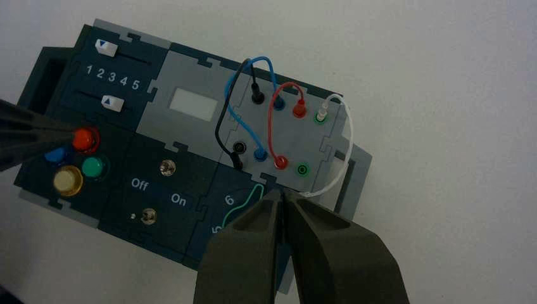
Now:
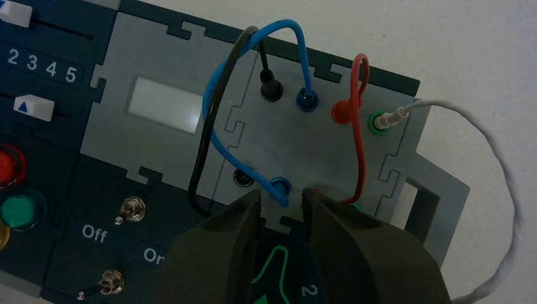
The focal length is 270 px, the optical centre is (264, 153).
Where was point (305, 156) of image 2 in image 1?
[276, 136]
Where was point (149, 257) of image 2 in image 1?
[175, 199]
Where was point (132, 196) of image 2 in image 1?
[167, 159]
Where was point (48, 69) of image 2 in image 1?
[121, 81]
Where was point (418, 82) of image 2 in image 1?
[341, 95]
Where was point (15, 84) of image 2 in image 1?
[99, 89]
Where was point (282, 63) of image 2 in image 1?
[263, 81]
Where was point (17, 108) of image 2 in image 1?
[103, 102]
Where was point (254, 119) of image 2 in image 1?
[247, 114]
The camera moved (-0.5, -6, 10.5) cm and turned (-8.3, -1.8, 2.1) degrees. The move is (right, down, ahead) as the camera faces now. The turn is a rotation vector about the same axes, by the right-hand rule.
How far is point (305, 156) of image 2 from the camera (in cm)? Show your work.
In image 1: (276, 136)
Lens distortion: small
With the camera's turn undone = (276, 136) rotated by (8.3, 1.8, -2.1) degrees = (283, 95)
Disparity in y = 95 − 156 = -61 px
Pixels from centre = 95 − 153 = -58 px
Depth = (focal length × move down − pixels from centre × move ahead) ÷ disparity = (270 × (-6) − (-58) × 10.5) ÷ (-61) = (-1620 − (-609)) ÷ (-61) = -1011 ÷ (-61) = 16.6 cm
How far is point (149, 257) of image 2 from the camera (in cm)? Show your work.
In image 1: (175, 199)
Lens distortion: small
With the camera's turn undone = (175, 199) rotated by (8.3, 1.8, -2.1) degrees = (187, 162)
Disparity in y = 162 − 257 = -95 px
Pixels from centre = 162 − 153 = 9 px
Depth = (focal length × move down − pixels from centre × move ahead) ÷ disparity = (270 × (-6) − 9 × 10.5) ÷ (-95) = (-1620 − 94.5) ÷ (-95) = -1714.5 ÷ (-95) = 18.0 cm
